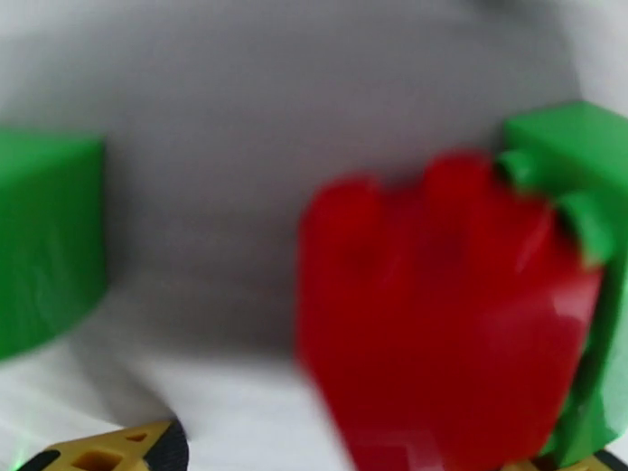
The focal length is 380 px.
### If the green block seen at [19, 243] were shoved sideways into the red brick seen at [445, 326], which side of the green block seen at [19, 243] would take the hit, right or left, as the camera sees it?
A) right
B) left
A) right

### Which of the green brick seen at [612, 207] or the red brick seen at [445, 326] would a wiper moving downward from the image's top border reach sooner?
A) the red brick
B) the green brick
B) the green brick

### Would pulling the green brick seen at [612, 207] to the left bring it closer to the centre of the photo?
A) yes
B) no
A) yes

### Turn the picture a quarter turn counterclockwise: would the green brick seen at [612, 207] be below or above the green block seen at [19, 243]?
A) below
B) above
B) above

